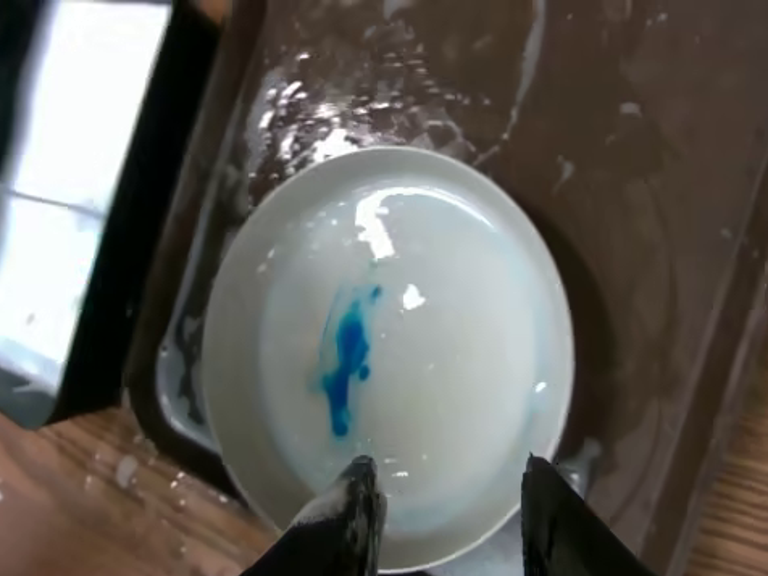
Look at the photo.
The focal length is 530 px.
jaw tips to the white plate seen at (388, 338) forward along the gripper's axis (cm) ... 14
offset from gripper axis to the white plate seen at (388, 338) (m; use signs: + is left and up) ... [0.03, -0.05]
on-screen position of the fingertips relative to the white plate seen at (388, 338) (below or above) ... below
